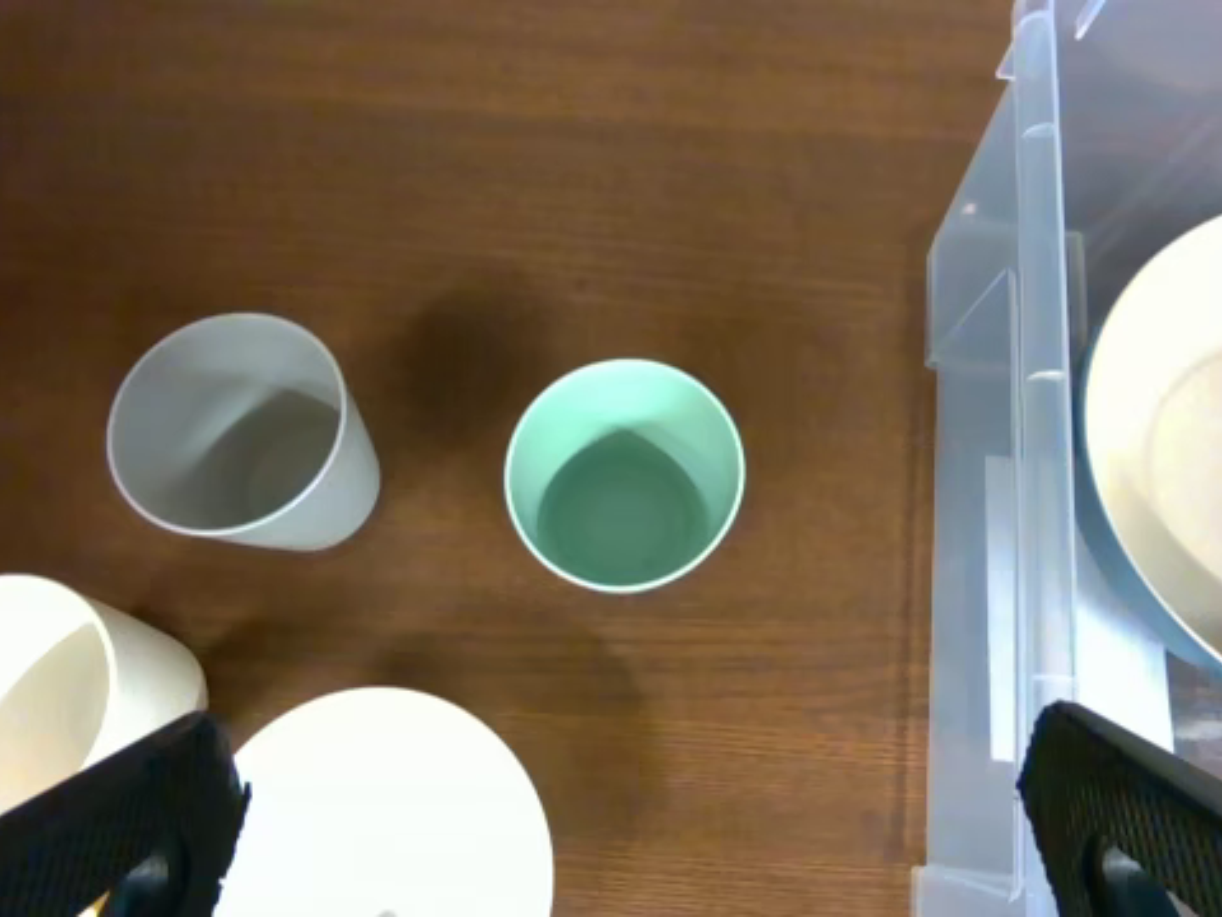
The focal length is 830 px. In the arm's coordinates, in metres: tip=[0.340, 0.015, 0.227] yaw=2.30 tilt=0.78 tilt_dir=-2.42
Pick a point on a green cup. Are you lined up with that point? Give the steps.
Green cup: pixel (625, 469)
Spot straight below the gripper: (628, 743)
Error right in the image ≈ -0.004 m
Error up in the image ≈ 0.108 m
Image right, in the arm's axes = (cos(yaw), sin(yaw)) = (cos(2.30), sin(2.30)) = (-0.666, 0.746)
Image up, in the arm's axes = (-sin(yaw), cos(yaw)) = (-0.746, -0.666)
Move = error right * image right + error up * image up = -0.004 * (-0.666, 0.746) + 0.108 * (-0.746, -0.666) = (-0.078, -0.075) m
Target = tip + move = (0.340, 0.015) + (-0.078, -0.075) = (0.262, -0.060) m
Length of the move = sqrt((-0.078)^2 + (-0.075)^2) = 0.108 m
Lined up (within 0.02 m)? 0.108 >= 0.02, so no
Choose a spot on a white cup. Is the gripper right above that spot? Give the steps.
White cup: pixel (240, 449)
Spot straight below the gripper: (628, 743)
Error right in the image ≈ -0.160 m
Error up in the image ≈ 0.111 m
Image right, in the arm's axes = (cos(yaw), sin(yaw)) = (cos(2.30), sin(2.30)) = (-0.666, 0.746)
Image up, in the arm's axes = (-sin(yaw), cos(yaw)) = (-0.746, -0.666)
Move = error right * image right + error up * image up = -0.160 * (-0.666, 0.746) + 0.111 * (-0.746, -0.666) = (0.024, -0.193) m
Target = tip + move = (0.340, 0.015) + (0.024, -0.193) = (0.364, -0.178) m
Length of the move = sqrt(0.024^2 + (-0.193)^2) = 0.194 m
Lined up (within 0.02 m)? 0.194 >= 0.02, so no
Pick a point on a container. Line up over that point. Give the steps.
Container: pixel (1190, 110)
Spot straight below the gripper: (628, 743)
Error right in the image ≈ 0.203 m
Error up in the image ≈ 0.222 m
Image right, in the arm's axes = (cos(yaw), sin(yaw)) = (cos(2.30), sin(2.30)) = (-0.666, 0.746)
Image up, in the arm's axes = (-sin(yaw), cos(yaw)) = (-0.746, -0.666)
Move = error right * image right + error up * image up = 0.203 * (-0.666, 0.746) + 0.222 * (-0.746, -0.666) = (-0.301, 0.004) m
Target = tip + move = (0.340, 0.015) + (-0.301, 0.004) = (0.039, 0.019) m
Length of the move = sqrt((-0.301)^2 + 0.004^2) = 0.301 m
Lined up to begin with (within 0.02 m)? 0.301 >= 0.02, so no
